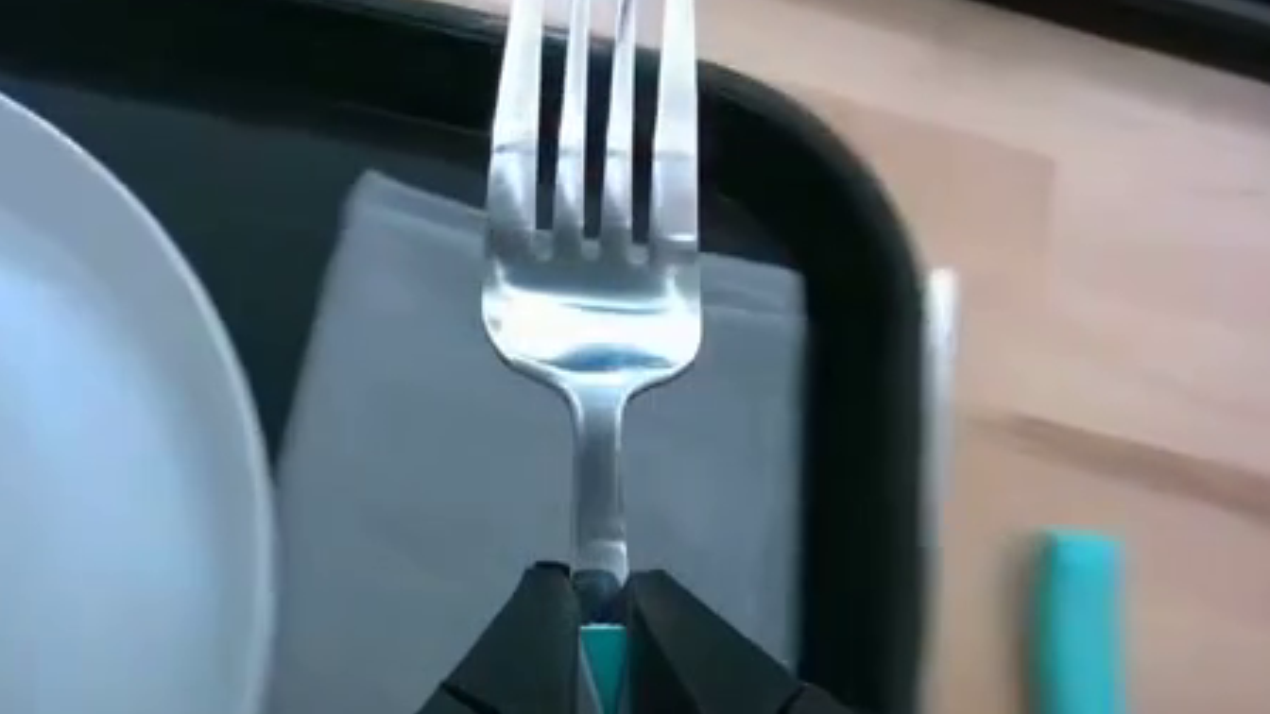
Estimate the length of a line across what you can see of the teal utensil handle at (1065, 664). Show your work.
Physical size ≈ 1.9 cm
Endpoints: (1035, 666), (1120, 663)
Size in pixels = √((1120 − 1035)² + (666 − 663)²) = 85 px
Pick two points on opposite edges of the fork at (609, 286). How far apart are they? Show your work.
Physical size ≈ 3.2 cm
Endpoints: (483, 286), (698, 286)
Size in pixels = 698 − 483 = 215 px
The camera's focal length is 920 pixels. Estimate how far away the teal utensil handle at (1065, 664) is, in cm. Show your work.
Distance = focal length × physical size ÷ size in pixels = 920 × 1.9 ÷ 85 = 20.6 cm
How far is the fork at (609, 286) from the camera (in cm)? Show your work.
Distance = focal length × physical size ÷ size in pixels = 920 × 3.2 ÷ 215 = 13.7 cm
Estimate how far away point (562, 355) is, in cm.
13.2
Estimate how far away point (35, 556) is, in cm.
20.3
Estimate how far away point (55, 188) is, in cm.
22.1
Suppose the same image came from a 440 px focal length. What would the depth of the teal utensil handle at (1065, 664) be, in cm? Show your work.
Distance = focal length × physical size ÷ size in pixels = 440 × 1.9 ÷ 85 = 9.8 cm
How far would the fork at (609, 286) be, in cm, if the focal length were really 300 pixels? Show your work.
Distance = focal length × physical size ÷ size in pixels = 300 × 3.2 ÷ 215 = 4.5 cm
